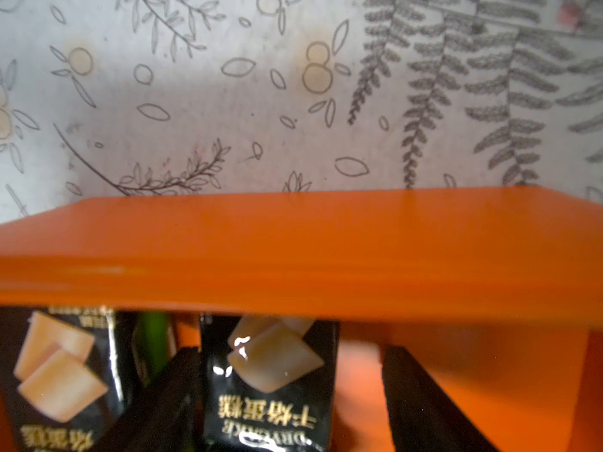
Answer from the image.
| sideways and up-down fingertip shift to the black packet (metres; count right and up as positive) | -0.007, 0.000 |
| the black packet depth (from camera) (metres) | 0.088 |
